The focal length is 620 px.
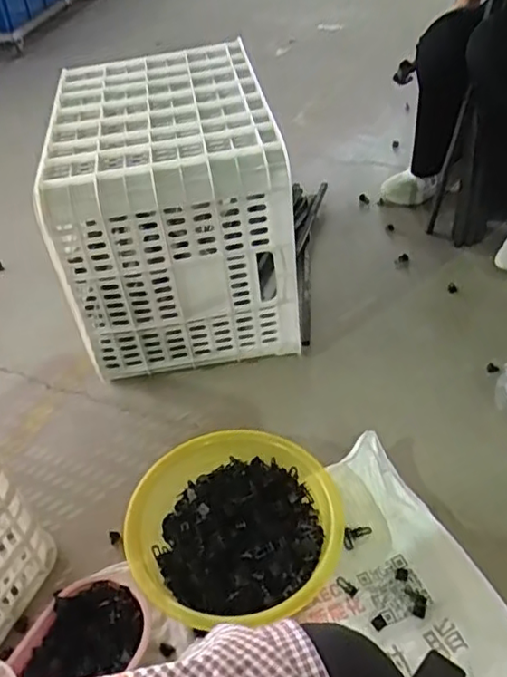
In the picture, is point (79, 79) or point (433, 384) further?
point (79, 79)

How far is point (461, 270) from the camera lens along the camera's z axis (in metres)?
1.391

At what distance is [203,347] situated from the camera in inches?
45.79

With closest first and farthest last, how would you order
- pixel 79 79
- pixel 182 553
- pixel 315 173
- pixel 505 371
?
1. pixel 182 553
2. pixel 505 371
3. pixel 79 79
4. pixel 315 173

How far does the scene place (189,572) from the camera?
83.9cm

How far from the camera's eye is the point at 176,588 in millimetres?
837

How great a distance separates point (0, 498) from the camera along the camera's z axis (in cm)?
77.7

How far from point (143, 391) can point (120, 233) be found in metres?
0.337

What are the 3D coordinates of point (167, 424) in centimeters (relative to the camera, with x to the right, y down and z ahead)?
(-15.7, 15.6, 110.8)

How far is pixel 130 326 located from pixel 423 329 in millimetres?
589

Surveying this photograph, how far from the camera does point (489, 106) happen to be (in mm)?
1382

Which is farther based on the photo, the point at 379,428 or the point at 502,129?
the point at 502,129

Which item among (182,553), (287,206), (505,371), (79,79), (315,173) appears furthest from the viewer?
(315,173)

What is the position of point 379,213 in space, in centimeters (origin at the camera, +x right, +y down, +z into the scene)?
(32.9, -32.6, 162.4)

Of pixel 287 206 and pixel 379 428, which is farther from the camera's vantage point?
pixel 379 428

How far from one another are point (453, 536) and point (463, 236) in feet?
2.786

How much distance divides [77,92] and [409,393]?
91.6 centimetres

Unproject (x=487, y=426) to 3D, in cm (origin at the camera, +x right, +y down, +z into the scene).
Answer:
(40.9, 15.4, 107.8)

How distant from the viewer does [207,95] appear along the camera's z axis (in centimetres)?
126.6

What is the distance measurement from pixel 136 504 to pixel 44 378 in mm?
455

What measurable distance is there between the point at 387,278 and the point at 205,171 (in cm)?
58.0

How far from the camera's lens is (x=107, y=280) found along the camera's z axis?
1.026m

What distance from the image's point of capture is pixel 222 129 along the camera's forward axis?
3.638ft
